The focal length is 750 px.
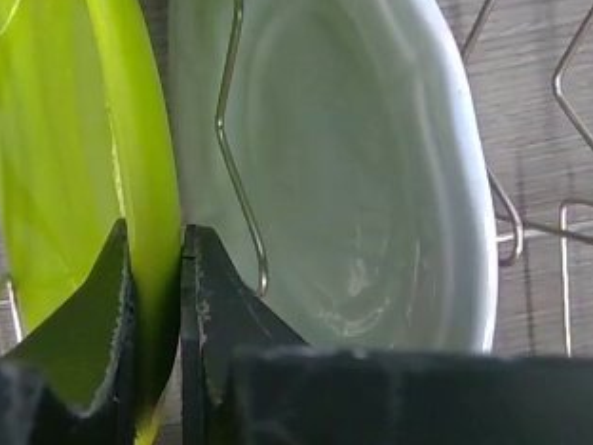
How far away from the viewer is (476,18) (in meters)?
0.266

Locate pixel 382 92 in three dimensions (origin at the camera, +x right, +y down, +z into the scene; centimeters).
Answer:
(1.4, -2.1, 12.2)

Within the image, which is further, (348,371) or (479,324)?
(479,324)

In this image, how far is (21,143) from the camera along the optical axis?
0.685 feet

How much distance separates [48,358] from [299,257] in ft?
0.324

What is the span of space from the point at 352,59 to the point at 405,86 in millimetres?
22

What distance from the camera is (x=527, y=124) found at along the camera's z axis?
0.277 meters

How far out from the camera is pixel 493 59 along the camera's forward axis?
0.885 feet

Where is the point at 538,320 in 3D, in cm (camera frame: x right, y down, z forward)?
(8.8, 3.5, 29.4)

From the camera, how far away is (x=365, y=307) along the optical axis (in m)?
0.153

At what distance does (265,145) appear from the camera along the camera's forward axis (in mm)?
177

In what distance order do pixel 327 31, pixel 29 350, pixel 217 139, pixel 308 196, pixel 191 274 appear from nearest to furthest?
pixel 29 350, pixel 191 274, pixel 327 31, pixel 308 196, pixel 217 139

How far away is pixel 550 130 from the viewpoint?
27.9 centimetres

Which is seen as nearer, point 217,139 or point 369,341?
point 369,341

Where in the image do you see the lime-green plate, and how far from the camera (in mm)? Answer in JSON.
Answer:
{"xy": [50, 69], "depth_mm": 186}

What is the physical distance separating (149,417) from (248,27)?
93mm

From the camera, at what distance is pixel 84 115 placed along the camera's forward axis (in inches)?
7.01

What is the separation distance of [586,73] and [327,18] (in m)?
0.169
